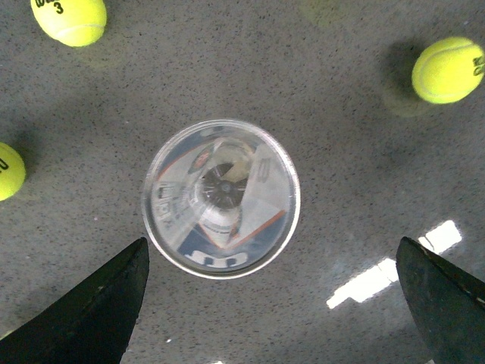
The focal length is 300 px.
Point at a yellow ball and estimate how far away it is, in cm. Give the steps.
Pixel: (449, 70)
Opposite edges: (426, 48), (470, 92)
Apparent span = √((470 − 426)² + (92 − 48)²) = 62 px
Physical span ≈ 6.4 cm
Distance = focal length × physical span ÷ apparent span = 300 × 6.4 ÷ 62 = 31.0 cm
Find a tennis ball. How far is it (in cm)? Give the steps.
Pixel: (12, 168)
Opposite edges: (12, 149), (12, 195)
Apparent span = 195 − 149 = 46 px
Physical span ≈ 4.8 cm
Distance = focal length × physical span ÷ apparent span = 300 × 4.8 ÷ 46 = 31.3 cm
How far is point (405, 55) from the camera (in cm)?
36.4
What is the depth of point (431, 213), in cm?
36.4
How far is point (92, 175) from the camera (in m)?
0.35
